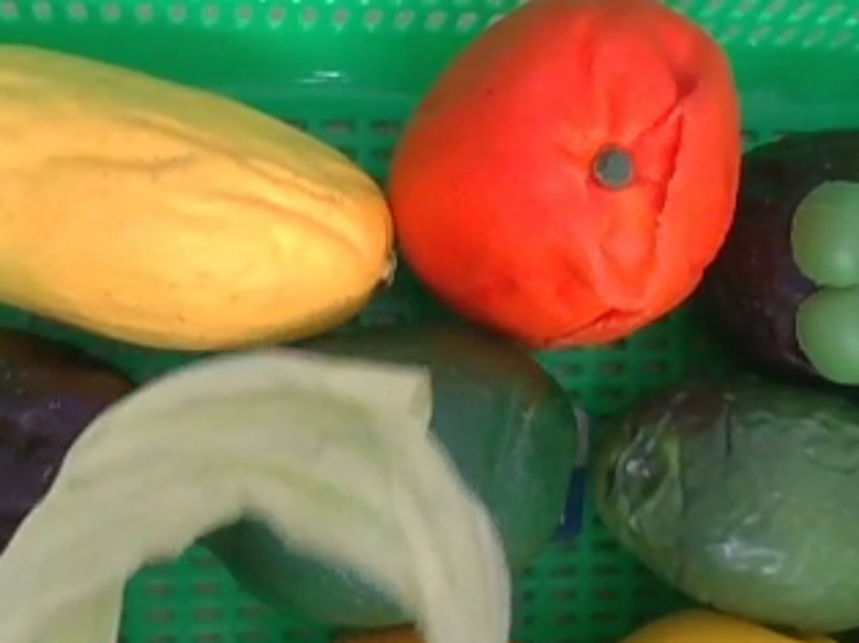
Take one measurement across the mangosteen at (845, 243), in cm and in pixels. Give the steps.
True size ~ 5.5 cm
Opposite edges: (845, 132), (845, 384)
Size in pixels = 384 - 132 = 252 px
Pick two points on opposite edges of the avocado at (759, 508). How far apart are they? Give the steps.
True size ~ 5.2 cm
Opposite edges: (735, 614), (787, 388)
Size in pixels = sqrt((787 - 735)**2 + (614 - 388)**2) = 232 px
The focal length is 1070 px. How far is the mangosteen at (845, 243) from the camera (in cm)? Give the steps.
Depth = focal length * true size / size in pixels = 1070 * 5.5 / 252 = 23.4 cm
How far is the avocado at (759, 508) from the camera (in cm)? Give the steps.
Depth = focal length * true size / size in pixels = 1070 * 5.2 / 232 = 24.0 cm
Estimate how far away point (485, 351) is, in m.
0.226
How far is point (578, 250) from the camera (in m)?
0.206
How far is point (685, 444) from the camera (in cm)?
23.5
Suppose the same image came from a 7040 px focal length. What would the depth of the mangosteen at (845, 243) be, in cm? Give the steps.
Depth = focal length * true size / size in pixels = 7040 * 5.5 / 252 = 153.7 cm
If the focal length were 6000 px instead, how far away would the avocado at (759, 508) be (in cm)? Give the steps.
Depth = focal length * true size / size in pixels = 6000 * 5.2 / 232 = 134.5 cm
